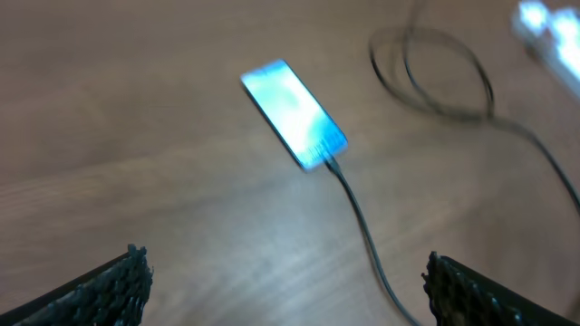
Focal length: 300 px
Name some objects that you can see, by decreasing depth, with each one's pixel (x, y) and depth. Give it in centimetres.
1. black cable: [421, 101], 44.6 cm
2. smartphone: [311, 136], 38.8 cm

